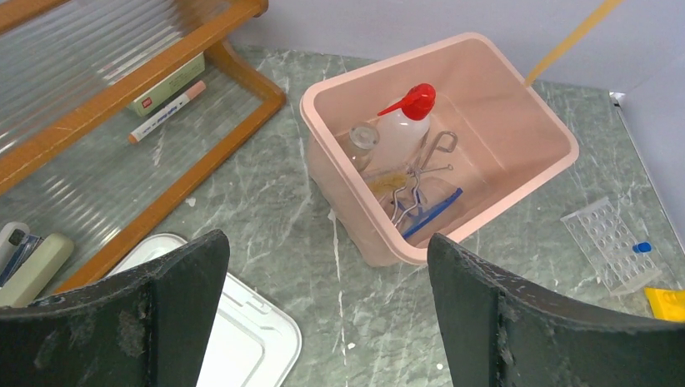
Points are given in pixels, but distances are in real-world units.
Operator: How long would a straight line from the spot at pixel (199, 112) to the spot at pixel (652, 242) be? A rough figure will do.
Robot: 0.75 m
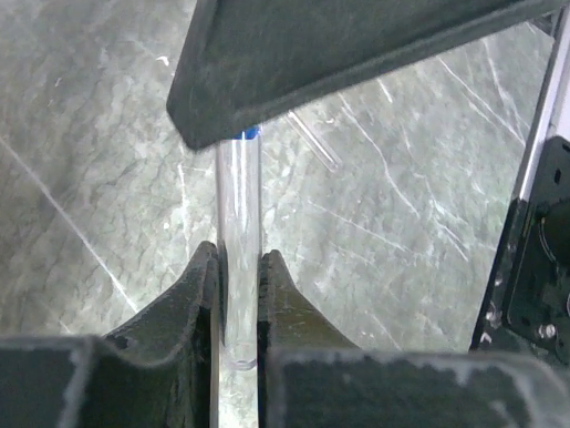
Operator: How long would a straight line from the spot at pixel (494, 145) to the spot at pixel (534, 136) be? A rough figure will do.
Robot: 0.05 m
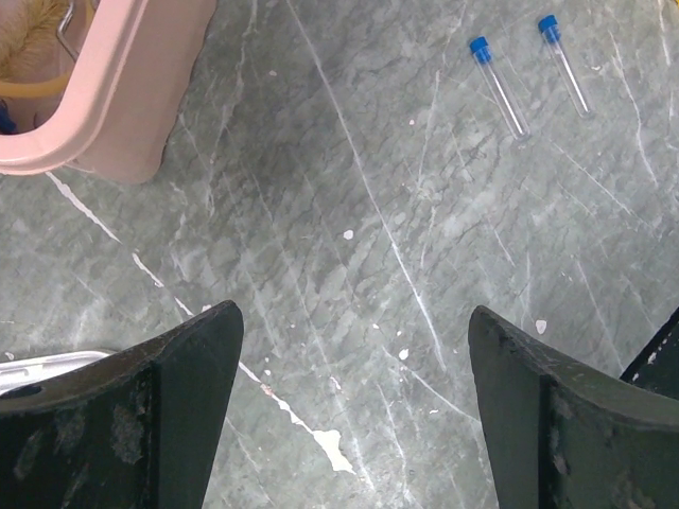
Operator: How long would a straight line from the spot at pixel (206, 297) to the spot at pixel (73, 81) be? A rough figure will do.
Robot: 0.17 m
